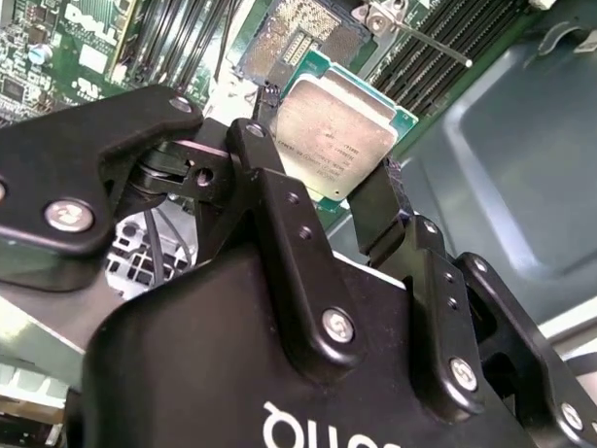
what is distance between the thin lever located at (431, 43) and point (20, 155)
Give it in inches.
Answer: Best guess: 6.2 in.
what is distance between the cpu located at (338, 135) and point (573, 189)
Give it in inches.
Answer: Best guess: 3.6 in.
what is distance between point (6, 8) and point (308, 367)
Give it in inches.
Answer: Best guess: 9.4 in.
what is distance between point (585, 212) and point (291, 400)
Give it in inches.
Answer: Best guess: 5.2 in.
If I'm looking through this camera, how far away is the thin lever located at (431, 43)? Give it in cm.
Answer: The thin lever located at (431, 43) sits about 16.2 cm away.
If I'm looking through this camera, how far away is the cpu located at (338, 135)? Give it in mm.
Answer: The depth is 144 mm.
